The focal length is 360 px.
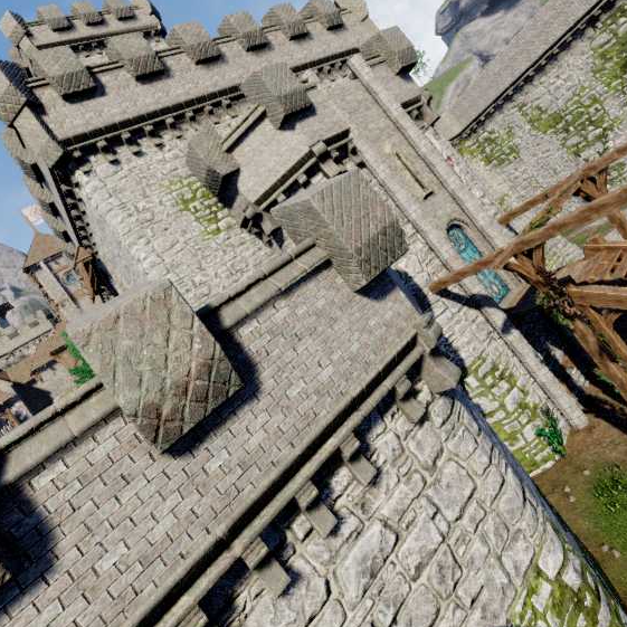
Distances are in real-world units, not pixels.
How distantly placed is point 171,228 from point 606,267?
50.3ft

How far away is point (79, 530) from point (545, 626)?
7.96m

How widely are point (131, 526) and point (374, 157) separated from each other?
1339 cm

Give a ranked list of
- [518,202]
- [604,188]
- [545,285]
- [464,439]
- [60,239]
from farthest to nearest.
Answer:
[518,202], [60,239], [604,188], [545,285], [464,439]

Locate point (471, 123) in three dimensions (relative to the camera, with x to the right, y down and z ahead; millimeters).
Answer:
(15359, -18684, 35062)

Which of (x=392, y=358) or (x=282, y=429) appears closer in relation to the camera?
(x=282, y=429)

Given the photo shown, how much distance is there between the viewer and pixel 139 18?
27.9 m

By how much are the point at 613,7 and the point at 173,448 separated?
126ft

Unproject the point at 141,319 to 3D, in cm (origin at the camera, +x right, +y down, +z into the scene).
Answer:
(-220, 6, 447)

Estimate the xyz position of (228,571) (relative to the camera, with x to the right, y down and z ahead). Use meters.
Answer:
(-1.18, 3.54, 5.02)

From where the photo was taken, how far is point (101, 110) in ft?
44.0

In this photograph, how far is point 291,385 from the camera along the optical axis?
5.58m

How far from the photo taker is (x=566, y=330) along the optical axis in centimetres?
1537

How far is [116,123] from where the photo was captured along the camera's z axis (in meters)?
13.5

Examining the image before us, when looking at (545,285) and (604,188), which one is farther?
(604,188)

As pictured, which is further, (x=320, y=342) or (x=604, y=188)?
(x=604, y=188)

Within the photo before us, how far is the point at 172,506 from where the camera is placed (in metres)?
4.52

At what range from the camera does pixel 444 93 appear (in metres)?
70.2

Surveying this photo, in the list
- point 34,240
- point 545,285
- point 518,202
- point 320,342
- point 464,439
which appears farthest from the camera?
point 34,240

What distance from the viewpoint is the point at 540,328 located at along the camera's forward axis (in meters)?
15.3

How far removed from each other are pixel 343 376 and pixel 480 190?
14.3m

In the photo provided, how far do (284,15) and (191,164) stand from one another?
1159 centimetres

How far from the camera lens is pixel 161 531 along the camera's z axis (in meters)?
4.41
